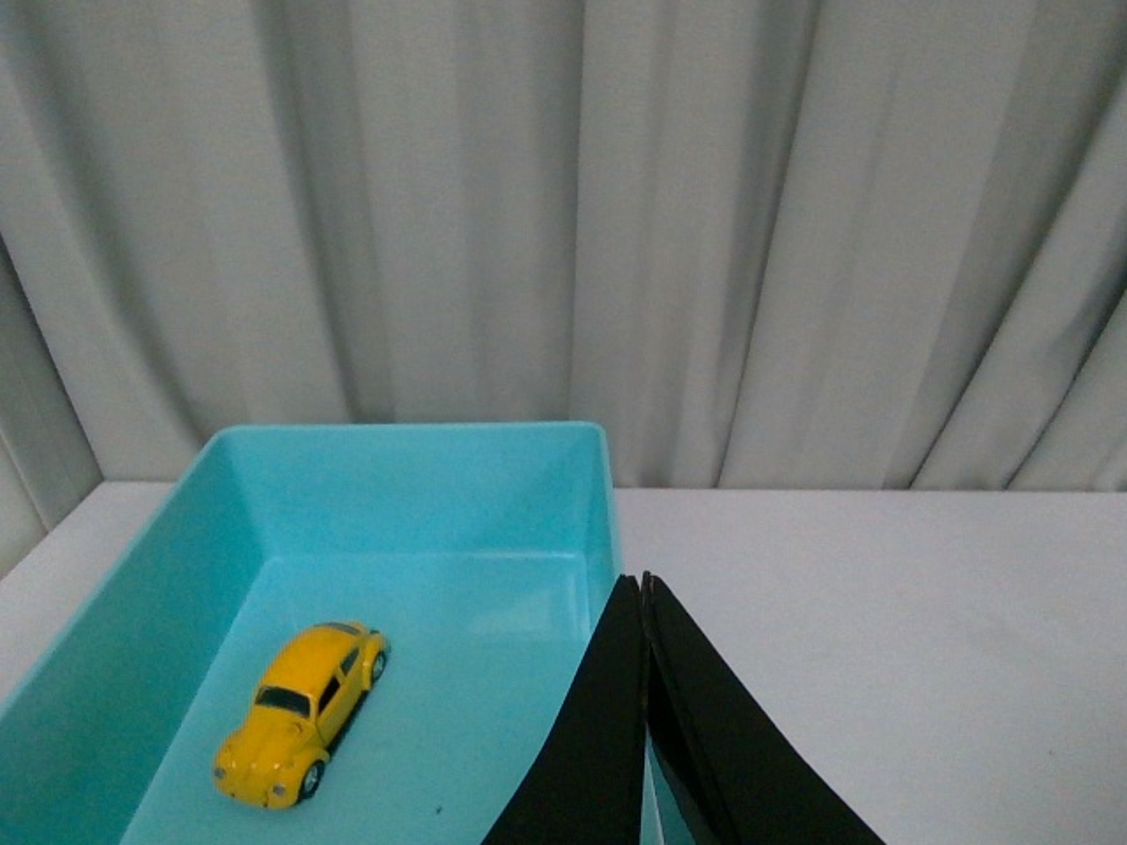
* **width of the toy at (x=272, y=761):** 5 centimetres
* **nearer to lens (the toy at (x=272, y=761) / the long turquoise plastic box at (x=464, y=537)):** the toy
